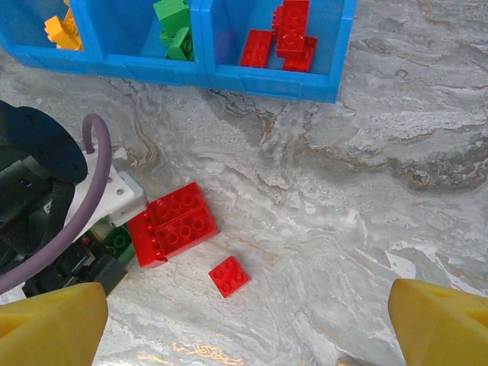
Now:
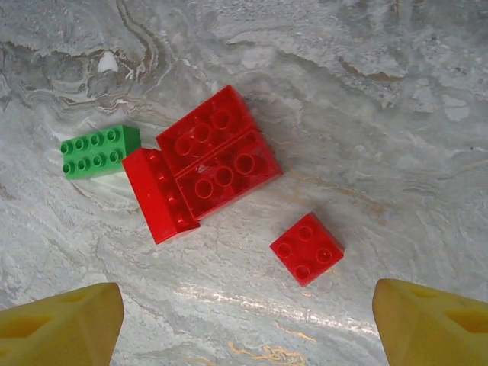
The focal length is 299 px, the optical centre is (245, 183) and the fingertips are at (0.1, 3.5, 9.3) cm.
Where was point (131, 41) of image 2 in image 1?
[139, 144]
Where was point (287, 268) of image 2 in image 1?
[217, 286]
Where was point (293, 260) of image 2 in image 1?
[221, 281]
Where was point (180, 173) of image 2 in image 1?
[158, 227]
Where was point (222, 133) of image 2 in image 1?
[187, 206]
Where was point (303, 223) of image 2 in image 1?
[228, 260]
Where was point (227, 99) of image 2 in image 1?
[192, 188]
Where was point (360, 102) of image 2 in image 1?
[265, 199]
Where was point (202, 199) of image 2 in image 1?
[170, 244]
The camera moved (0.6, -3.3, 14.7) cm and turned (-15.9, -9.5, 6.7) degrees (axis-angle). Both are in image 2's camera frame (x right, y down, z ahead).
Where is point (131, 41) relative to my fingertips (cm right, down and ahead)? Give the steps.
Match in image 1: (139, 144)
Lens distortion: small
Without the rotation = (139, 144) rotated by (15.9, 9.5, -6.7) degrees = (178, 69)
Disparity in x = 178 − 131 = 47 px
Pixels from centre = 178 − 245 = -67 px
Depth = (focal length × move right − pixels from centre × move ahead) / disparity = (299 × 0.6 − (-67) × 14.7) / 47 = (179.4 − (-984.9)) / 47 = 1164.3 / 47 = 24.8 cm
Right of the camera ≈ -9.5 cm
Down from the camera ≈ -11.9 cm
From the fingertips = (right, down, depth) − fingertips = (-9.5, -11.9, 24.8) − (0.1, 3.5, 9.3) = (-9.6, -15.4, 15.5) cm
Between the fingers? no
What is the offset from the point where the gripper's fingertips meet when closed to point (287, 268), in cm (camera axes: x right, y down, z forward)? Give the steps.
Match in image 1: (217, 286)
Lens distortion: small
Without the rotation = (217, 286) rotated by (15.9, 9.5, -6.7) degrees = (274, 199)
Disparity in y = 199 − 268 = -69 px
Pixels from centre = 199 − 183 = 16 px
Depth = (focal length × move down − pixels from centre × move ahead) / disparity = (299 × (-3.3) − 16 × 14.7) / (-69) = (-986.7 − 235.2) / (-69) = -1221.9 / (-69) = 17.7 cm
Right of the camera = (x − centre x) × depth / focal length = (287 − 245) × 17.7 / 299 = 2.5 cm
Down from the camera = (y − centre y) × depth / focal length = (268 − 183) × 17.7 / 299 = 5.0 cm
From the fingertips = (right, down, depth) − fingertips = (2.5, 5.0, 17.7) − (0.1, 3.5, 9.3) = (2.4, 1.5, 8.4) cm
Between the fingers? no
